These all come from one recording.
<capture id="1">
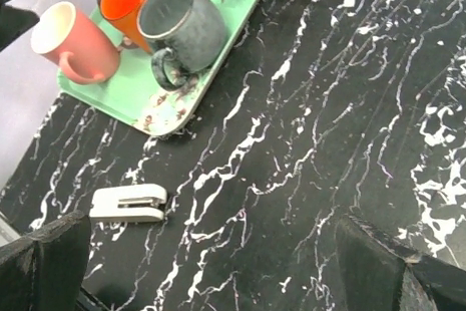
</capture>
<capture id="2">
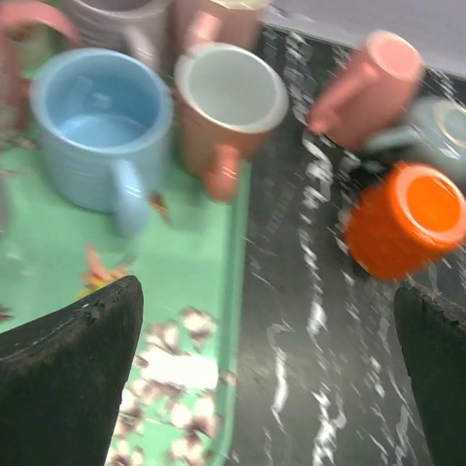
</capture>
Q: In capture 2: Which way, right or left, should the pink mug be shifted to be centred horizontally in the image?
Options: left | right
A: left
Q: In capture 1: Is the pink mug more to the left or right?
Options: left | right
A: left
